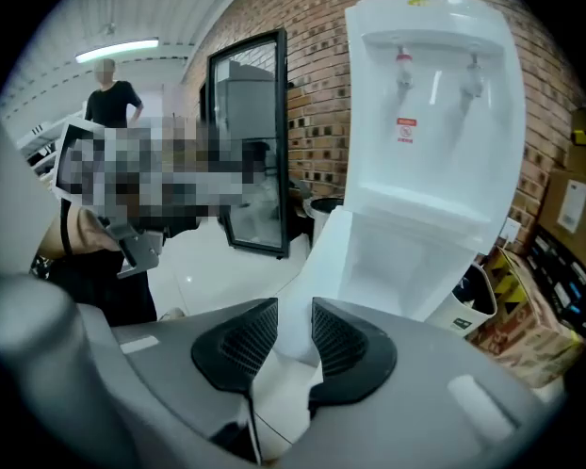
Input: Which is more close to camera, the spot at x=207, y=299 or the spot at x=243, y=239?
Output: The spot at x=207, y=299 sits closer.
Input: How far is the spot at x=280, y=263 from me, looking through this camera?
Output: That's 74.5 centimeters.
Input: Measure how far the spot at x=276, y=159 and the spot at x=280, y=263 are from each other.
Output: Around 50.2 centimeters.
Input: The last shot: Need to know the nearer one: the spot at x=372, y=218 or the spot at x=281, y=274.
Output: The spot at x=372, y=218, I think.
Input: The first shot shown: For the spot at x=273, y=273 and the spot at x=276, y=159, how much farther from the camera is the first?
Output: About 18.1 centimeters.
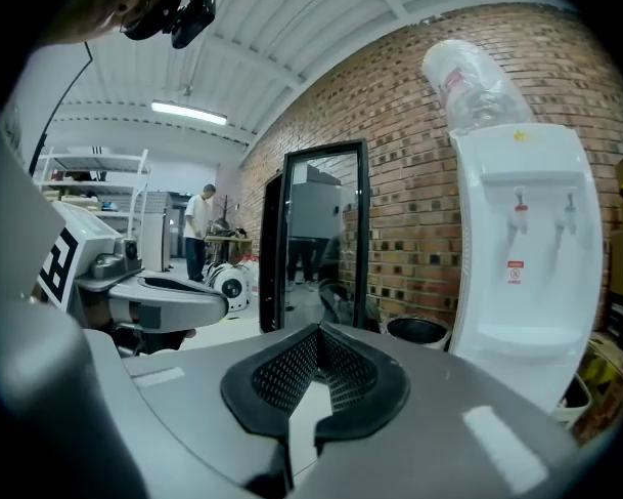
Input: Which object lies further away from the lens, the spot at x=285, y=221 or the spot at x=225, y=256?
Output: The farther one is the spot at x=225, y=256.
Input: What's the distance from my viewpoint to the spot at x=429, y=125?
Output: 51.8 centimeters.
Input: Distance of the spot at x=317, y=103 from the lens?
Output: About 117.6 centimeters from the camera.
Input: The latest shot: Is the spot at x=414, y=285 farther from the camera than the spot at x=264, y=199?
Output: No.
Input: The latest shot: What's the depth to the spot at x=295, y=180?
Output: That's 64.9 centimeters.
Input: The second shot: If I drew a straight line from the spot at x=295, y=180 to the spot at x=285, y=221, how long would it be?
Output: Around 18.9 centimeters, point to point.
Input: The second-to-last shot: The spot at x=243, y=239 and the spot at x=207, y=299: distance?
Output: About 36.7 centimeters.
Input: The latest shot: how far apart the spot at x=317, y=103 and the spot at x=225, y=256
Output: Approximately 249.0 centimeters.
